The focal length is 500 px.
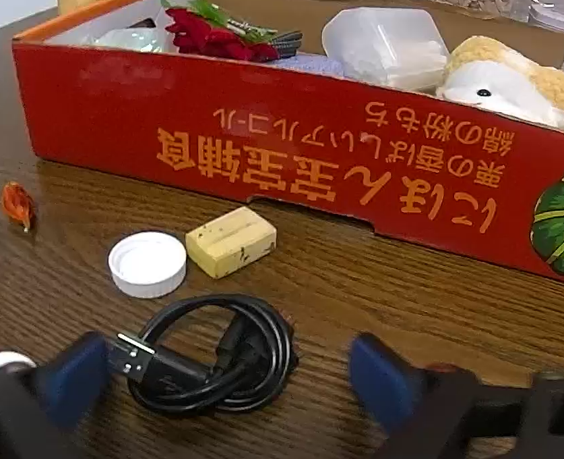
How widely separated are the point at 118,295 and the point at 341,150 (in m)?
0.11

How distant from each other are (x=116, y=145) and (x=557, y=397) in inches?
8.57

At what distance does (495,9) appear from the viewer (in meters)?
0.48

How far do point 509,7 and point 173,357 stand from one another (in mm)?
514

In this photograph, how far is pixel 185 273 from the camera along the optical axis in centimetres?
19.2

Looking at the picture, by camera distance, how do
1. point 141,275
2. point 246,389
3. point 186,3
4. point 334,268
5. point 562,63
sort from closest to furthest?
point 246,389 < point 141,275 < point 334,268 < point 562,63 < point 186,3

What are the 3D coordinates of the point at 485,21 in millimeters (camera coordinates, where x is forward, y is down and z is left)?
(345, -159, -162)

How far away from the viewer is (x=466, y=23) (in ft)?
1.15

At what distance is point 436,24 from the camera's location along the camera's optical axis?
1.167ft

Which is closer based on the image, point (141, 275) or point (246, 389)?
point (246, 389)

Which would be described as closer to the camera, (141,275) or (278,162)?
(141,275)

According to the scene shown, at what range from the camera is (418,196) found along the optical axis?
0.669ft

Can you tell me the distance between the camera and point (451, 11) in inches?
13.79

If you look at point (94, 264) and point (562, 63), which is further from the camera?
point (562, 63)

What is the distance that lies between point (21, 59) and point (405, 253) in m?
0.21

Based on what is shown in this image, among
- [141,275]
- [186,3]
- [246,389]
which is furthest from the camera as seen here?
[186,3]

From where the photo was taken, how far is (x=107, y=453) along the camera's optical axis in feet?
0.43

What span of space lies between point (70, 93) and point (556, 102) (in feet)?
0.84

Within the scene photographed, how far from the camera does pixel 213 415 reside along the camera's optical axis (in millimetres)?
148

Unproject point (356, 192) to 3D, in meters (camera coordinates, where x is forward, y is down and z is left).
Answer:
(0.212, -0.016, -0.032)

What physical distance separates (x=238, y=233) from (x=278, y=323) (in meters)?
0.05

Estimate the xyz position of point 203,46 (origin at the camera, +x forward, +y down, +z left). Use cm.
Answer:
(25.0, -9.6, 4.0)

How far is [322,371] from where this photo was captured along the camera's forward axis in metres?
0.17
